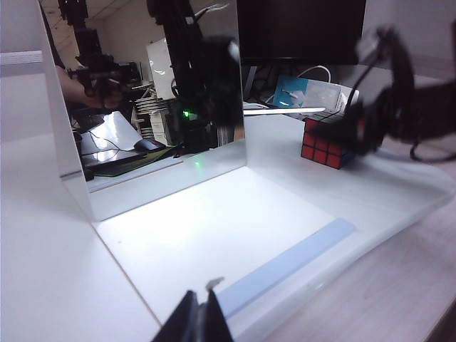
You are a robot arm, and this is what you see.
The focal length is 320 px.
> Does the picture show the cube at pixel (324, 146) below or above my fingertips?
above
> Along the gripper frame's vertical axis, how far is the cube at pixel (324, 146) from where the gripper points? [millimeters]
down 96 mm
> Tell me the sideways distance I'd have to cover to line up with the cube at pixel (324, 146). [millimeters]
right 124 mm
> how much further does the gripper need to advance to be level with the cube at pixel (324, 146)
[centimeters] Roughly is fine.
32 cm
